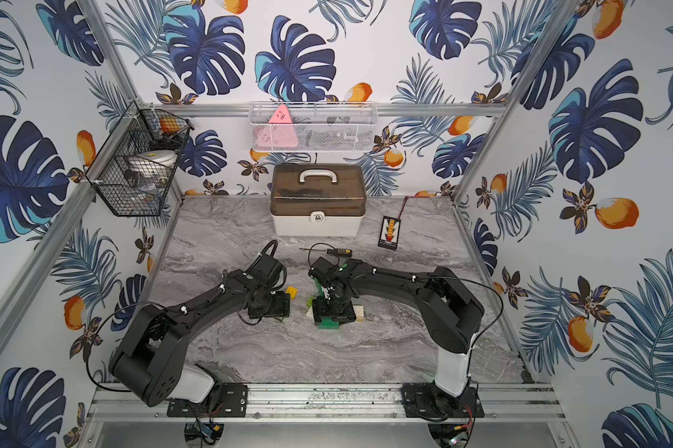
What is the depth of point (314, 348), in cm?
84.8
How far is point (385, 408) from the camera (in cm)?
75.4
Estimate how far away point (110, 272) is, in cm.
84.1
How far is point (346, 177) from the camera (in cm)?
99.3
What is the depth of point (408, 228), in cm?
114.0
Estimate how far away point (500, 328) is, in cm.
89.4
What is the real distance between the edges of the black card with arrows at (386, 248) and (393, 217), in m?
0.136
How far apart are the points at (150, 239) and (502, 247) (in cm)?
124.0
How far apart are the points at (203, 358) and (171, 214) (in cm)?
64.7
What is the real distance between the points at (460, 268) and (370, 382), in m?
0.515
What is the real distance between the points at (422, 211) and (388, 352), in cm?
60.6
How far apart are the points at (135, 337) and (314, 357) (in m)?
0.526
